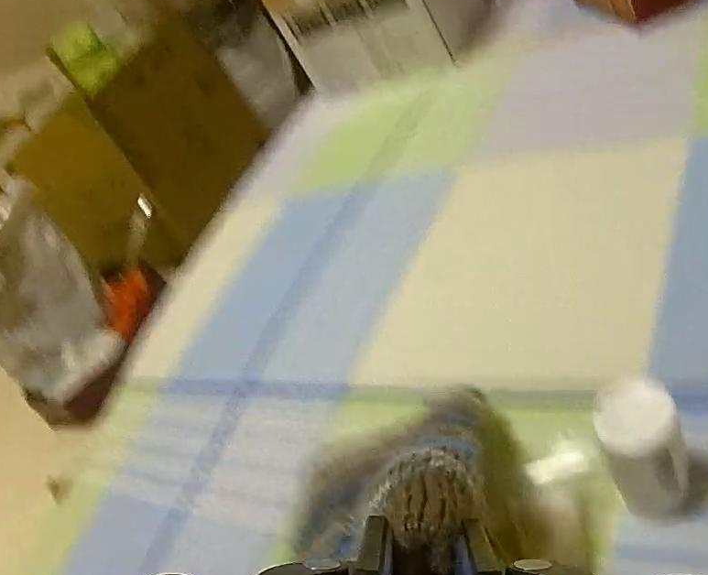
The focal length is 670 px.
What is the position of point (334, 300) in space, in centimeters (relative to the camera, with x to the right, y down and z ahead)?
(-1.1, 0.7, 39.0)

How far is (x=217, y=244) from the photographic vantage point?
0.520 m

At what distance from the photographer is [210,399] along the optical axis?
386mm

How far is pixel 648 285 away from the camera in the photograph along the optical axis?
0.925 ft

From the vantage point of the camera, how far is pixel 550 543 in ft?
0.730

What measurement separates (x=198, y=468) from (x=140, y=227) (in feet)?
2.810

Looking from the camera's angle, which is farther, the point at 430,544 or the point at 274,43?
the point at 274,43

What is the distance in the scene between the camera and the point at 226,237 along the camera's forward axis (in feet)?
1.698

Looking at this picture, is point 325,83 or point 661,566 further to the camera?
point 325,83

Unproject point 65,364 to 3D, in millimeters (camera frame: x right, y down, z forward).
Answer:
(-466, 113, 1032)

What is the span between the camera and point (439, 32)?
20.74 inches

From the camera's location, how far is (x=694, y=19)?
426 mm

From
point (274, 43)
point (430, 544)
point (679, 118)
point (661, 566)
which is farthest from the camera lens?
point (274, 43)

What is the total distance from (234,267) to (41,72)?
1.205 meters

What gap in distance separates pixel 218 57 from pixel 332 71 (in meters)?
0.893

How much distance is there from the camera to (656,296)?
275 millimetres

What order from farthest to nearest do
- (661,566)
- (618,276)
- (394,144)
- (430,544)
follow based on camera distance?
(394,144)
(618,276)
(661,566)
(430,544)

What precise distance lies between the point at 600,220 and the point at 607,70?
16.1cm

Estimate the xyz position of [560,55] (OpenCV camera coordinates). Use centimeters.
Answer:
(14.8, -17.5, 47.2)

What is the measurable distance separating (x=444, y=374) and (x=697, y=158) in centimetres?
17.6

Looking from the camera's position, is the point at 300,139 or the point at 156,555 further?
the point at 300,139

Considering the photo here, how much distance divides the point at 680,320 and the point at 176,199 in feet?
3.395

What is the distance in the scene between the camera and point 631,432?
189 mm
